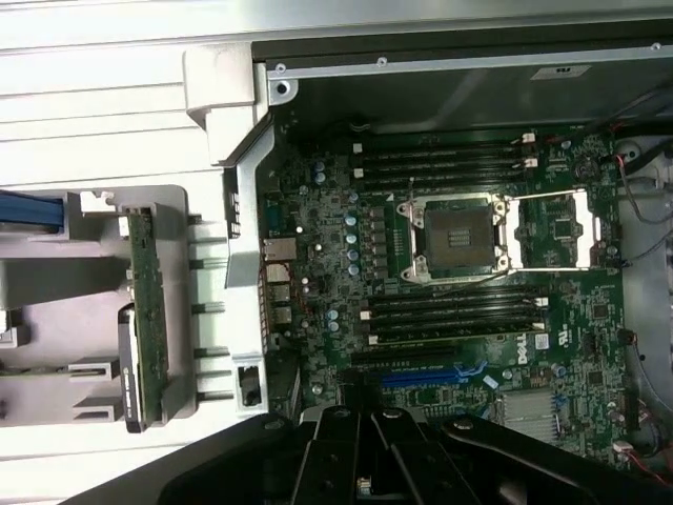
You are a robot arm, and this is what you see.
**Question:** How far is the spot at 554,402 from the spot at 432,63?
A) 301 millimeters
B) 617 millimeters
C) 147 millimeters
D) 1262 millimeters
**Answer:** A

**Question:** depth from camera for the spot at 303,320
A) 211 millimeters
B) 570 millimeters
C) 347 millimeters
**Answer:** C

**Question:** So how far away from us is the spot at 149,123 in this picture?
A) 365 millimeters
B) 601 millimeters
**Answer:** A

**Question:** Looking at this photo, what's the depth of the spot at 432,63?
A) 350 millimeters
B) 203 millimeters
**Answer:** B

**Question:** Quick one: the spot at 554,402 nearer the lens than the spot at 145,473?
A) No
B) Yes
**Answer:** A

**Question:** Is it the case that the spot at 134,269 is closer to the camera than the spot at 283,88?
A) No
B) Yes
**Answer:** A

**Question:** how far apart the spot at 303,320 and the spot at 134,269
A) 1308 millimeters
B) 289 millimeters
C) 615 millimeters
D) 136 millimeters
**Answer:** D

